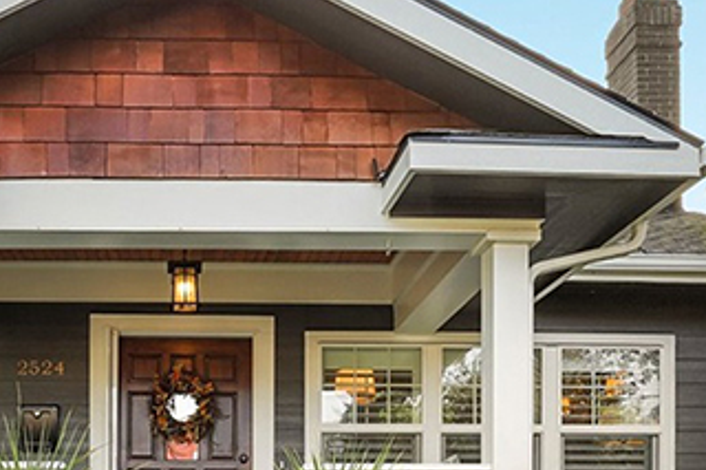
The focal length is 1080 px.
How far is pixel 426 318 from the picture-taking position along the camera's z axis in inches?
291

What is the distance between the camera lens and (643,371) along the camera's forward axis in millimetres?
8158

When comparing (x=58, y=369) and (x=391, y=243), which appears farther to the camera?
(x=58, y=369)

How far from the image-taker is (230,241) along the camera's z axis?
5477 mm

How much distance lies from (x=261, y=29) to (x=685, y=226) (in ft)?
15.3

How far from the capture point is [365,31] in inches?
211

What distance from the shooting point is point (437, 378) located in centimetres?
791

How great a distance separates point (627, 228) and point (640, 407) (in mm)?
2531

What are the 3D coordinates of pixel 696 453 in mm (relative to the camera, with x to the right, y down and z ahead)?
(2425, 1580, 8028)

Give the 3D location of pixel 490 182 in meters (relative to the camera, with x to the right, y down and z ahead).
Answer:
(0.61, -0.23, 5.18)

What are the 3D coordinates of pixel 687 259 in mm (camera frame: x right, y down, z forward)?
(2211, 191, 7711)

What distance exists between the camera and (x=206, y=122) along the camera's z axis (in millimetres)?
5441

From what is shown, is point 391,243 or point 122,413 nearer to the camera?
point 391,243

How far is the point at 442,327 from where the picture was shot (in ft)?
25.5

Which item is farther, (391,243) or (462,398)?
(462,398)

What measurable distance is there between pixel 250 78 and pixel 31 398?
3092 millimetres

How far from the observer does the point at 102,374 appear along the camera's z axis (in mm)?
7312

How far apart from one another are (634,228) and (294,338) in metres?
2.65

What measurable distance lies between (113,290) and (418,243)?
2.64 m

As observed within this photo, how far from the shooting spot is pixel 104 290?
7.40 m

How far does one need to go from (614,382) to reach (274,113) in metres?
3.85
